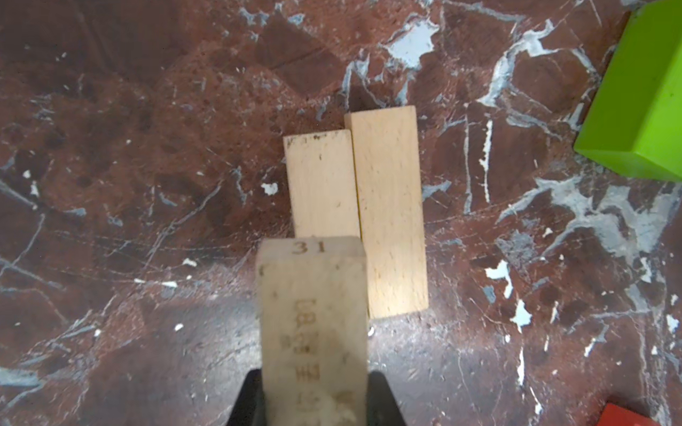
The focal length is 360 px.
Distance from camera: which is greater, the tan wooden bar @ x=311, y=313 or the spot at pixel x=158, y=3? Use a full sentence.
Answer:
Of the tan wooden bar @ x=311, y=313 and the spot at pixel x=158, y=3, the one with the larger depth is the spot at pixel x=158, y=3.
Is the gap between the camera and the spot at pixel x=488, y=254 smaller than 30cm? Yes or no?
Answer:
Yes
depth from camera for the spot at pixel x=162, y=198
Use a full sentence.
Answer:
In this image, the depth of the spot at pixel x=162, y=198 is roughly 13.6cm.
what is distance of the spot at pixel x=332, y=314 to the camera
Use a full sentence.
Answer:
Measured from the camera, the spot at pixel x=332, y=314 is 8.3cm away.
